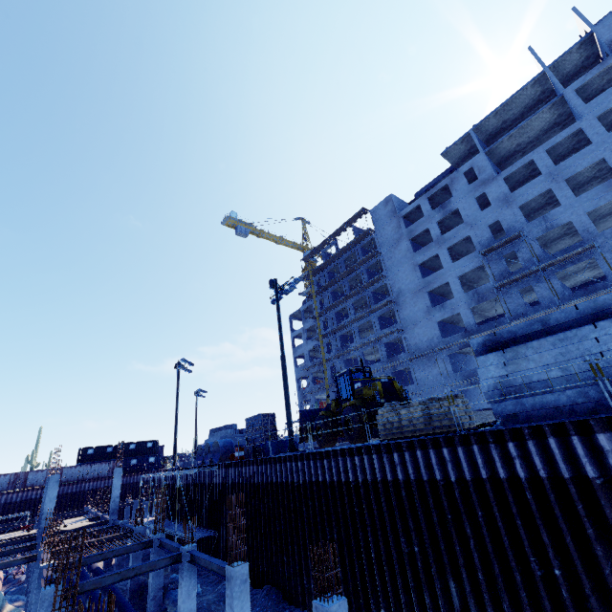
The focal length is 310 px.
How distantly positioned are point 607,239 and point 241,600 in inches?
1378

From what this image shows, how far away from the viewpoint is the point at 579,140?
30.3m

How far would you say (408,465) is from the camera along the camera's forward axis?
35.6 ft

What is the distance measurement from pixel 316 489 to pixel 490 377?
30.6 feet

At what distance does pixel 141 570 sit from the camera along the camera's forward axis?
1302 centimetres

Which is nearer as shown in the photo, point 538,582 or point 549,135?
point 538,582

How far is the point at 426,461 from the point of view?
10.5 metres

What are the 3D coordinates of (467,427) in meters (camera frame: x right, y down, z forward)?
(5.76, 4.36, 10.95)

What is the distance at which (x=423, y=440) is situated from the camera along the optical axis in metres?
10.8

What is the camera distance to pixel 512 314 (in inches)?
1189

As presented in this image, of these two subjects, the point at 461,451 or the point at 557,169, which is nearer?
the point at 461,451

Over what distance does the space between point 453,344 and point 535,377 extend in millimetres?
26336

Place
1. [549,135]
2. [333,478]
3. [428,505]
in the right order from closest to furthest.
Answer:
[428,505], [333,478], [549,135]

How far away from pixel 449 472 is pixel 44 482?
195 ft

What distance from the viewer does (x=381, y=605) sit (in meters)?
10.9

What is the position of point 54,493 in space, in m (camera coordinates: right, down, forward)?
(-18.60, 13.92, 22.67)

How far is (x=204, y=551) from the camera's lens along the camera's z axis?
71.6 feet

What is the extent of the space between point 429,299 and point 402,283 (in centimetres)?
472

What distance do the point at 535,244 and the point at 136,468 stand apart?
6349 cm

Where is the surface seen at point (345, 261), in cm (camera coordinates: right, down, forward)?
(683, -766, 5269)

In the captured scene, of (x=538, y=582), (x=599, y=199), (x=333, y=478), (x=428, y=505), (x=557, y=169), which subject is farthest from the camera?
(x=557, y=169)

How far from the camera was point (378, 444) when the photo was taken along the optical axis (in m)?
12.3

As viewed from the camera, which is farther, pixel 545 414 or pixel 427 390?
pixel 427 390
